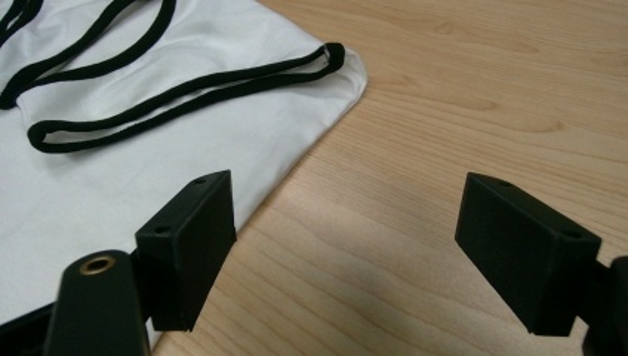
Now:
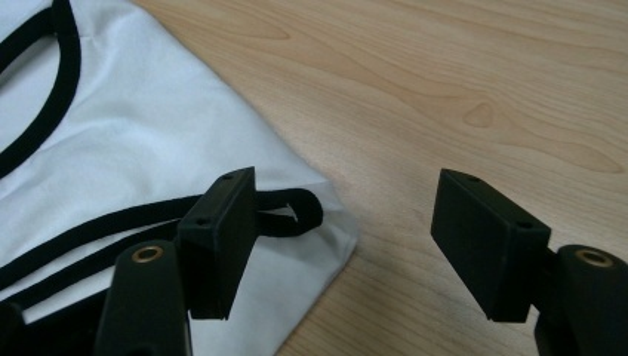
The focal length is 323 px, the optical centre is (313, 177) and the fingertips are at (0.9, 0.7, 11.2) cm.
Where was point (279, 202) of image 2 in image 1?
[314, 54]
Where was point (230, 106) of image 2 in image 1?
[278, 19]
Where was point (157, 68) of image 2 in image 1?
[228, 4]
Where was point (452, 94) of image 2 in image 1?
[425, 18]
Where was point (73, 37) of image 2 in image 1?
out of view
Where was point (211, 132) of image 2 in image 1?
[265, 37]
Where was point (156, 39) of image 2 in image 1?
out of view
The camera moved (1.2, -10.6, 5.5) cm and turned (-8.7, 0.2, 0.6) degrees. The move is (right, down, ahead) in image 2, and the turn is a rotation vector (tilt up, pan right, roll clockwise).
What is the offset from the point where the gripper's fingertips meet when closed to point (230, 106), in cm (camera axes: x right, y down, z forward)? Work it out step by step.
Match in image 1: (278, 19)
Lens distortion: small
Corrected for the turn = (278, 19) rotated by (8.7, -0.2, -0.6) degrees = (271, -47)
Shift in y = -47 - 106 = -153 px
Pixels from centre = -47 - 177 = -224 px
Depth = (focal length · move down - pixels from centre · move ahead) / shift = (323 · (-10.6) - (-224) · 5.5) / (-153) = (-3423.8 - (-1232)) / (-153) = -2191.8 / (-153) = 14.3 cm
Right of the camera = (x - centre x) · depth / focal length = (230 - 313) · 14.3 / 323 = -3.7 cm
Down from the camera = (y - centre y) · depth / focal length = (106 - 177) · 14.3 / 323 = -3.1 cm
Offset = (right, down, depth) - fingertips = (-3.7, -3.1, 14.3) - (0.9, 0.7, 11.2) = (-4.6, -3.8, 3.1) cm
If I closed now, would that point be between the fingertips? no
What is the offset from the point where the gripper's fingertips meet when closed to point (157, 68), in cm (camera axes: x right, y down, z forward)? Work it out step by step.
Match in image 1: (228, 4)
Lens distortion: small
Corrected for the turn = (228, 4) rotated by (8.7, -0.2, -0.6) degrees = (216, -64)
Shift in y = -64 - 68 = -132 px
Pixels from centre = -64 - 177 = -241 px
Depth = (focal length · move down - pixels from centre · move ahead) / shift = (323 · (-10.6) - (-241) · 5.5) / (-132) = (-3423.8 - (-1325.5)) / (-132) = -2098.3 / (-132) = 15.9 cm
Right of the camera = (x - centre x) · depth / focal length = (157 - 313) · 15.9 / 323 = -7.7 cm
Down from the camera = (y - centre y) · depth / focal length = (68 - 177) · 15.9 / 323 = -5.4 cm
Offset = (right, down, depth) - fingertips = (-7.7, -5.4, 15.9) - (0.9, 0.7, 11.2) = (-8.6, -6.1, 4.7) cm
If I closed now, would that point be between the fingertips? no
